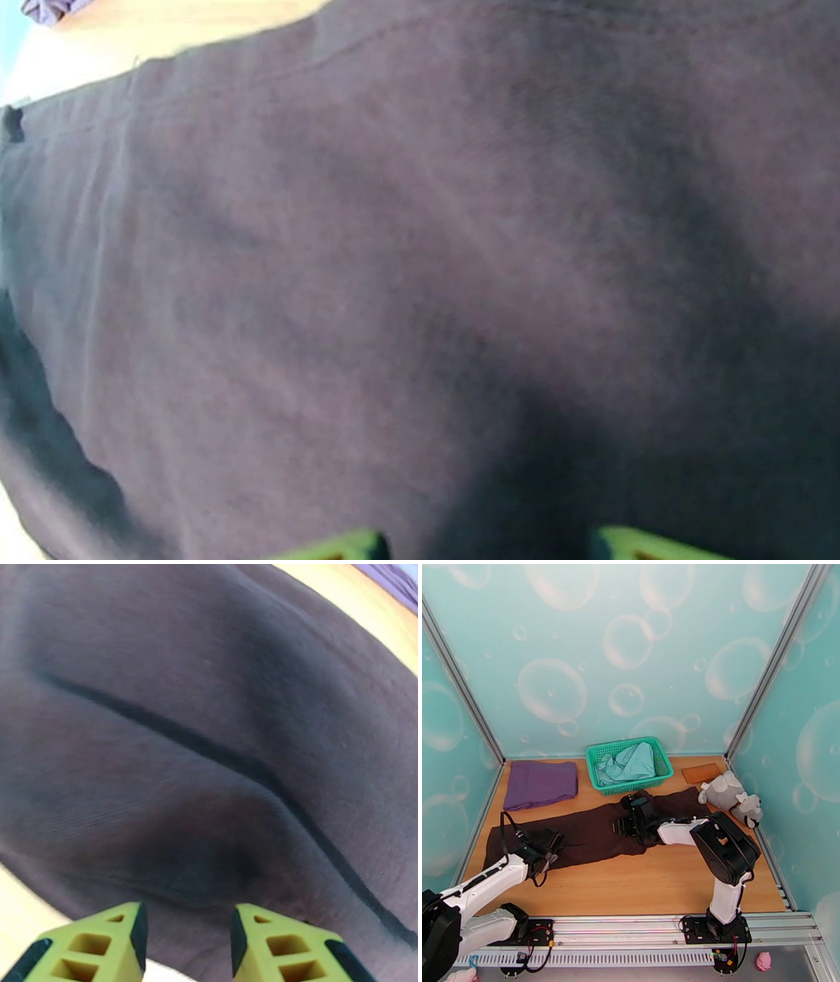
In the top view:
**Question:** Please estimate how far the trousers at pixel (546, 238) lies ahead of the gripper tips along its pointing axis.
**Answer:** Roughly 3.6 centimeters.

